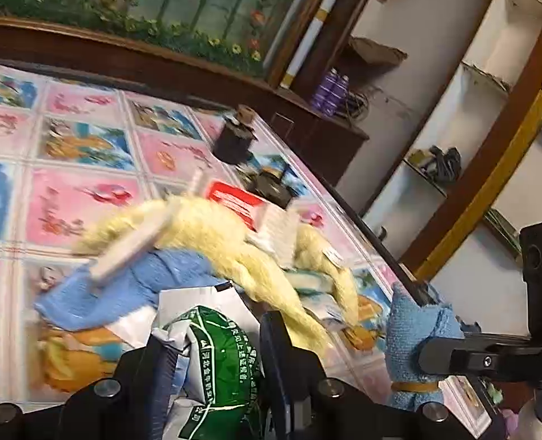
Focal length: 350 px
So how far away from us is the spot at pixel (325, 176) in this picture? 195.0 cm
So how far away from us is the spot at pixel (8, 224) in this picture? 25.0 cm
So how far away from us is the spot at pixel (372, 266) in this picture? 50.6 cm
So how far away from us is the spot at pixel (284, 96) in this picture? 162.8 cm
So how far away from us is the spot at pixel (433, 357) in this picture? 17.3 cm
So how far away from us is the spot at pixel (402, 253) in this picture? 162.3 cm
